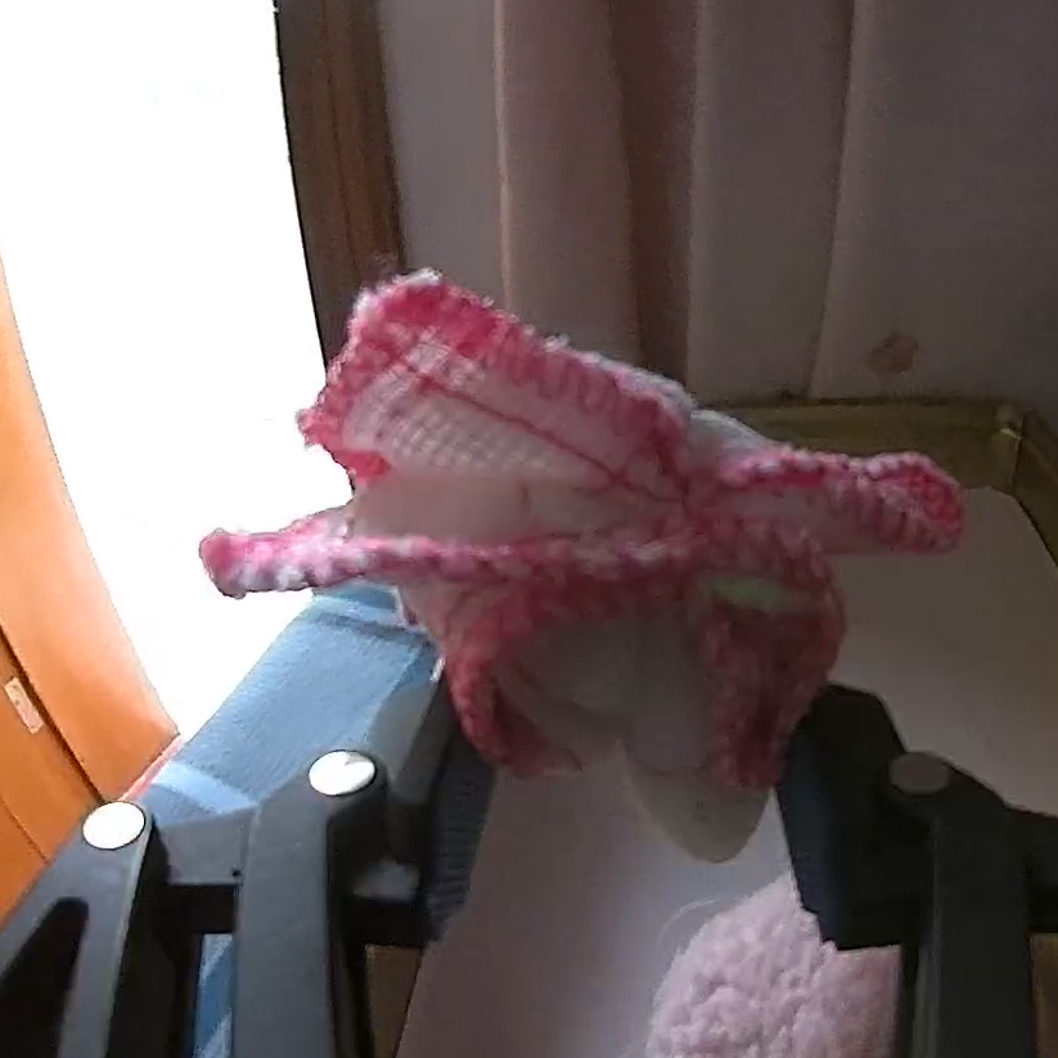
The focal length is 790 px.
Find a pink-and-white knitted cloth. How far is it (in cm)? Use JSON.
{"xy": [615, 567], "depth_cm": 7.6}
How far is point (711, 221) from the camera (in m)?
0.26
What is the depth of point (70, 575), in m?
0.87
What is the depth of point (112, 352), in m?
0.77
